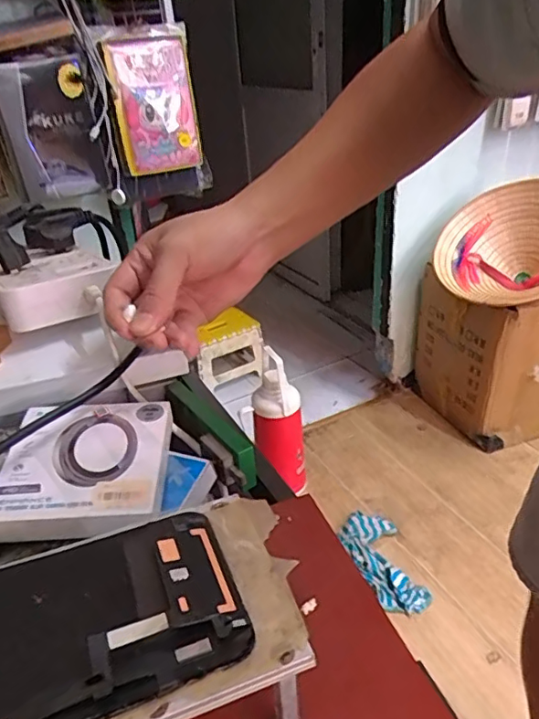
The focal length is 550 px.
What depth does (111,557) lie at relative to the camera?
0.676ft

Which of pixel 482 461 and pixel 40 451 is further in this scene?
pixel 482 461

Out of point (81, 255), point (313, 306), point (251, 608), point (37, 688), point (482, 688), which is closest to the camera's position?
point (37, 688)

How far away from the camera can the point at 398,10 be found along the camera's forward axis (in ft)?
4.34

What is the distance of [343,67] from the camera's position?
7.046 ft

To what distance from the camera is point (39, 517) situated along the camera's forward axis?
33.8 cm

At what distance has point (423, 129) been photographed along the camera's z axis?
47.5 centimetres

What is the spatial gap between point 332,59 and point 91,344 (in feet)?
6.39

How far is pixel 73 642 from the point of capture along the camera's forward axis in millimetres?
174

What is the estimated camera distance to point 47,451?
379mm

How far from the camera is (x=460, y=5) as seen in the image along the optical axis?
0.36 meters

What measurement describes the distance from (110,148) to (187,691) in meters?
1.03

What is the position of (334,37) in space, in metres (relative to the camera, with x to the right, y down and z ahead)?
(0.238, -1.157, 2.058)

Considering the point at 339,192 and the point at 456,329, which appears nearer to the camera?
the point at 339,192

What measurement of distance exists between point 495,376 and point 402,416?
1.269ft

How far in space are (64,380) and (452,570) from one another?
1.11 metres

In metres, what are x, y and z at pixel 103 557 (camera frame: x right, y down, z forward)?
(-0.062, 0.075, 0.207)

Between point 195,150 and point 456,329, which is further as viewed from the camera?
point 456,329

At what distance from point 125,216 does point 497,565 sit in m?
1.17

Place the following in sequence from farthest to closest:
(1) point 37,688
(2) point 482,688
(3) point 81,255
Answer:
(2) point 482,688 > (3) point 81,255 > (1) point 37,688

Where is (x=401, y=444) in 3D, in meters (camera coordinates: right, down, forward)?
(0.404, 0.261, 1.673)

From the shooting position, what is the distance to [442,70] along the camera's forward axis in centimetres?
45.9

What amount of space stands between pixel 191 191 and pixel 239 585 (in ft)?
3.73
